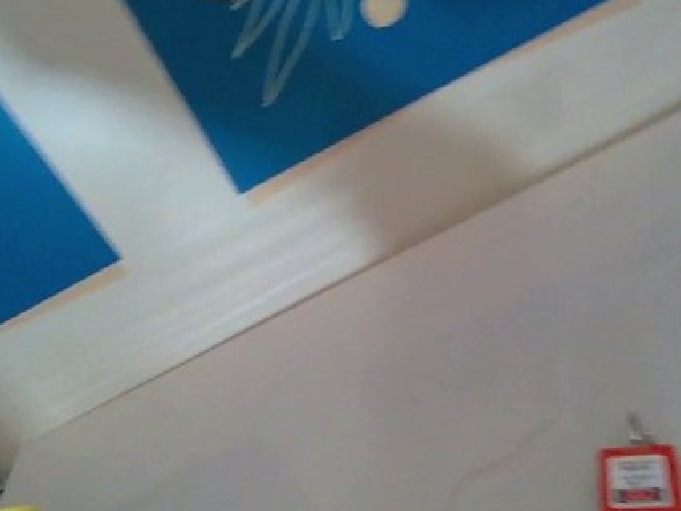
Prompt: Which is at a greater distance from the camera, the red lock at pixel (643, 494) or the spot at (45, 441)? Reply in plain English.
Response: That would be the spot at (45, 441).

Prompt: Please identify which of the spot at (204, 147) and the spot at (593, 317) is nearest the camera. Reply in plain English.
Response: Should be the spot at (593, 317).

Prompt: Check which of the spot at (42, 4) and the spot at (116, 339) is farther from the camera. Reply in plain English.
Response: The spot at (116, 339), by depth.

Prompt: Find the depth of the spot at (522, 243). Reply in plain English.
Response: Close to 0.554 m.

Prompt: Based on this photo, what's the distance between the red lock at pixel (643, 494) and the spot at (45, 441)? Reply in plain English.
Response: Estimated: 0.568 m.

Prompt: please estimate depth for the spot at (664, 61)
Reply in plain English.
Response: Estimated at 0.616 m.

